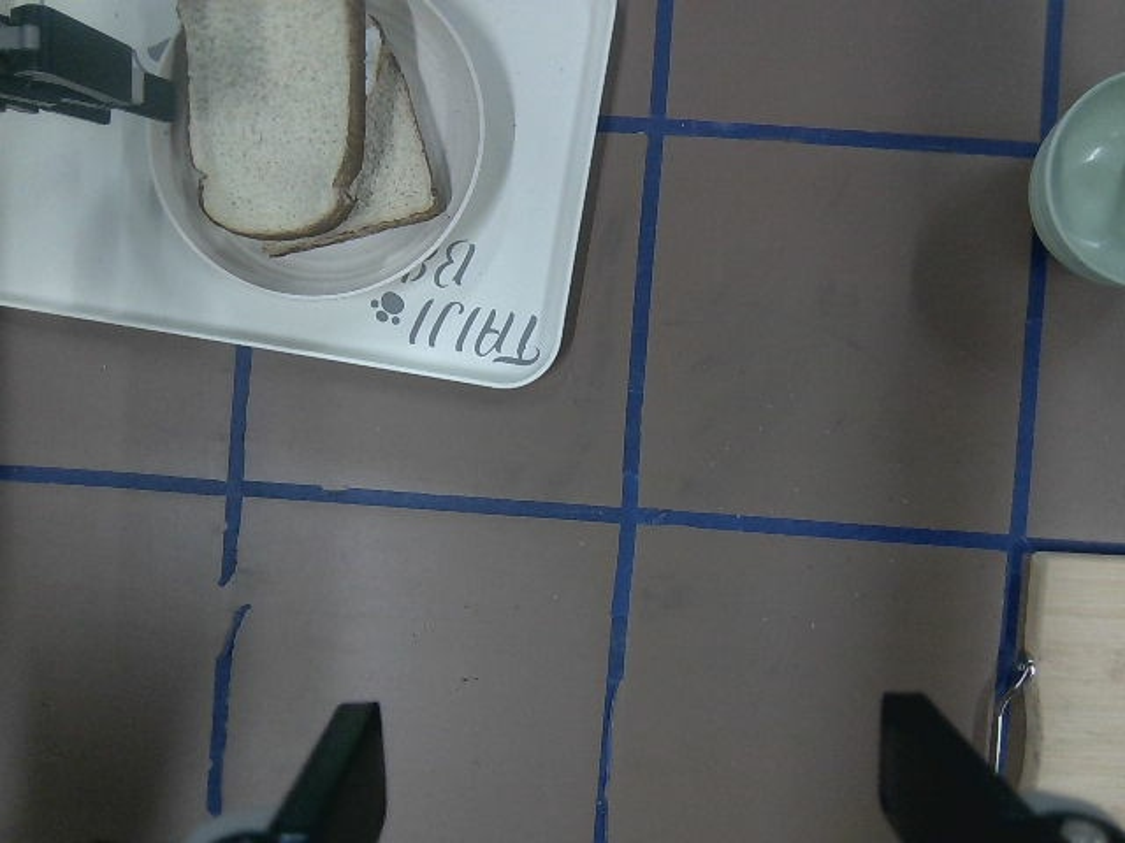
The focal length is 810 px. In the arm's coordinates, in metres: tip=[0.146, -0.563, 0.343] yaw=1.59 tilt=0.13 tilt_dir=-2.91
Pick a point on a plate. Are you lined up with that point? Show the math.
Plate: at (466, 176)
Spot straight below the gripper: (605, 535)
Gap right in the picture ≈ -0.080 m
Gap up in the picture ≈ 0.224 m
Picture right, in the arm's axes = (cos(yaw), sin(yaw)) = (cos(1.59), sin(1.59)) = (-0.019, 1.000)
Picture up, in the arm's axes = (-sin(yaw), cos(yaw)) = (-1.000, -0.019)
Move = gap right × picture right + gap up × picture up = -0.080 × (-0.019, 1.000) + 0.224 × (-1.000, -0.019) = (-0.222, -0.084) m
Goal = tip + move = (0.146, -0.563) + (-0.222, -0.084) = (-0.076, -0.647) m
Length of the move = √((-0.222)² + (-0.084)²) = 0.237 m
Lined up (within 0.02 m)? 0.237 ≥ 0.02, so no
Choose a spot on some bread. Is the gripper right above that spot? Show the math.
Bread: at (273, 113)
Spot straight below the gripper: (605, 535)
Gap right in the picture ≈ -0.182 m
Gap up in the picture ≈ 0.248 m
Picture right, in the arm's axes = (cos(yaw), sin(yaw)) = (cos(1.59), sin(1.59)) = (-0.019, 1.000)
Picture up, in the arm's axes = (-sin(yaw), cos(yaw)) = (-1.000, -0.019)
Move = gap right × picture right + gap up × picture up = -0.182 × (-0.019, 1.000) + 0.248 × (-1.000, -0.019) = (-0.245, -0.187) m
Goal = tip + move = (0.146, -0.563) + (-0.245, -0.187) = (-0.099, -0.750) m
Length of the move = √((-0.245)² + (-0.187)²) = 0.308 m
Lined up (within 0.02 m)? 0.308 ≥ 0.02, so no
